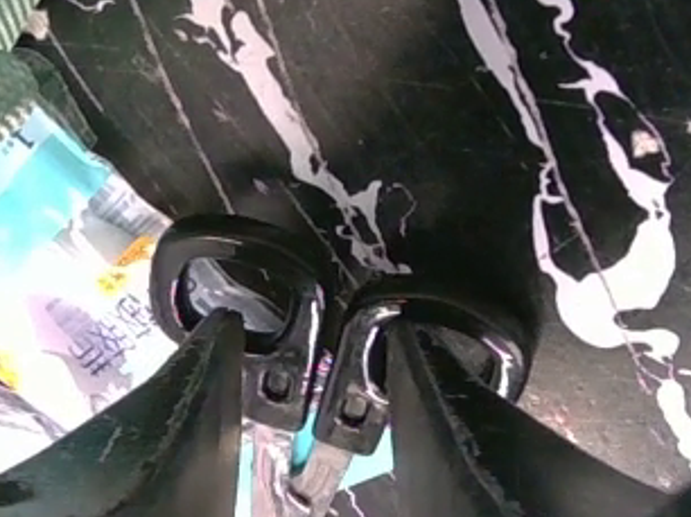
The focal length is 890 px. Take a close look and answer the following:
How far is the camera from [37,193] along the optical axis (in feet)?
0.512

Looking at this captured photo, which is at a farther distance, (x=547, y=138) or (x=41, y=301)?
(x=41, y=301)

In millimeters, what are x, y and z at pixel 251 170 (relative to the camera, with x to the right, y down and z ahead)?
(-15, -14, 143)

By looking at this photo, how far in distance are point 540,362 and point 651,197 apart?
37mm

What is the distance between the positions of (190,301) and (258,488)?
51 millimetres

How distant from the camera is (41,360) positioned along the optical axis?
0.594 ft

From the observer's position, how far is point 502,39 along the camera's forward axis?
0.112 m

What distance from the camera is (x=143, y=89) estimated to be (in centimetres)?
14.2

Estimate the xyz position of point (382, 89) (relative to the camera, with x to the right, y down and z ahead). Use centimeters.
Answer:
(0.5, -2.4, 12.4)

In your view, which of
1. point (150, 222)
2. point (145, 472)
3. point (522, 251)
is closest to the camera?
point (145, 472)

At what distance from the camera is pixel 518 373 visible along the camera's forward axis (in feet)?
0.451

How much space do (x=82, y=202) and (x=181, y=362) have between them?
0.168 ft

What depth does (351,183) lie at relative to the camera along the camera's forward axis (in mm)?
137

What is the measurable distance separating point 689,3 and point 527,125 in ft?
0.086

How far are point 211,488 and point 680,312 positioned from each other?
0.070m

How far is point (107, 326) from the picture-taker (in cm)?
16.8

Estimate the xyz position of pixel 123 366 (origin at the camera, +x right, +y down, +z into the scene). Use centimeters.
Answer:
(-4.4, 2.1, 17.3)

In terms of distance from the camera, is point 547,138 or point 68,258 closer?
point 547,138

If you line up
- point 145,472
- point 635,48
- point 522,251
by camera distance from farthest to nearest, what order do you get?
point 522,251
point 635,48
point 145,472

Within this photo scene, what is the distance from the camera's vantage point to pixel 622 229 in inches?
4.81

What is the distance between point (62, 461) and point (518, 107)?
71 mm

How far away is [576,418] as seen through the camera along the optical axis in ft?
0.486

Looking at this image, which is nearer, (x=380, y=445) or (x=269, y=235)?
(x=269, y=235)
